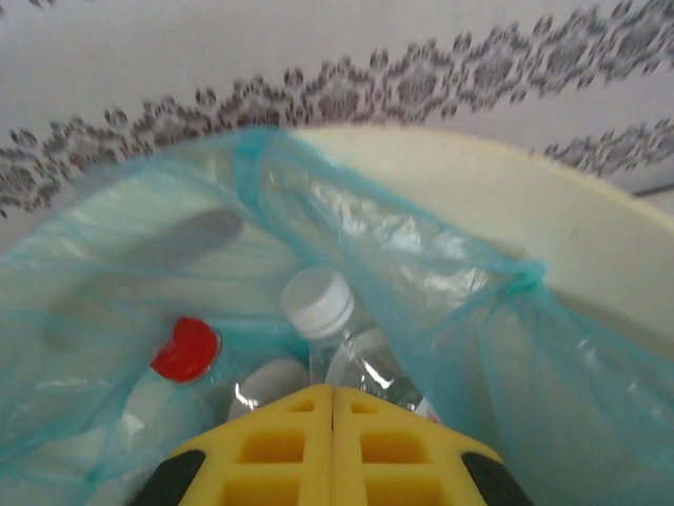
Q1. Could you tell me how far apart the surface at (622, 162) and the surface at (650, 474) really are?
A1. 43.0 cm.

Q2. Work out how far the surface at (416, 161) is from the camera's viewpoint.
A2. 14.4 cm.

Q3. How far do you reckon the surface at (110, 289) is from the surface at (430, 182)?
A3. 12.7 cm.

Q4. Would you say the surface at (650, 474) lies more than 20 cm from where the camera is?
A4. No.

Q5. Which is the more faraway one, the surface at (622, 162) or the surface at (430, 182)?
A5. The surface at (622, 162).

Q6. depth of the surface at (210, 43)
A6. 24.3 cm.

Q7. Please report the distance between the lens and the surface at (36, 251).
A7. 13.7 cm.

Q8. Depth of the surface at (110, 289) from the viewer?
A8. 16.0 cm.

